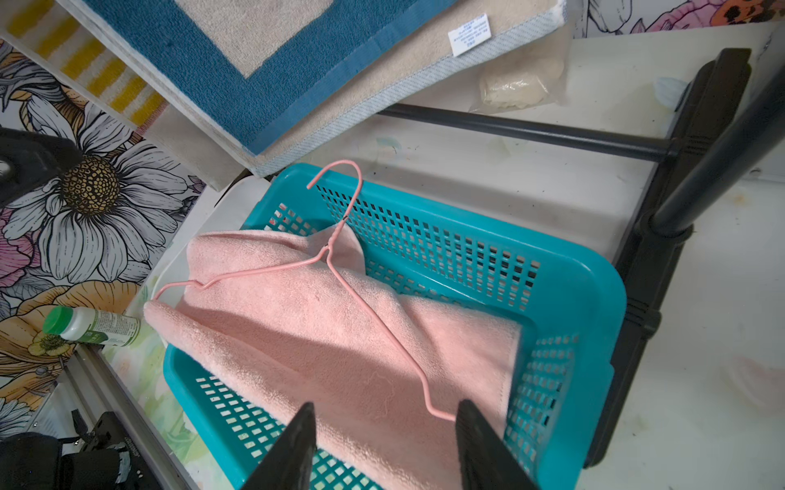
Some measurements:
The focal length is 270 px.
In the photo, does the striped towel at (135, 97) appear to the left of the hand? Return JSON.

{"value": true}

How far does the arm still need to advance before the fingertips are even with the striped towel at (135, 97) in millimeters? Return JSON.

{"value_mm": 239}

Along the gripper's pointing direction, would the basket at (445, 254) lie beyond a 230 millimeters advance? Return JSON.

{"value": false}

Looking down the gripper's axis, how far ahead of the tips is the pink towel at (279, 332) in millimeters? Return JSON.

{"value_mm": 164}

Which way should the end effector shift to line up with the pink towel at (279, 332), left or right? Return JSON.

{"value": "left"}

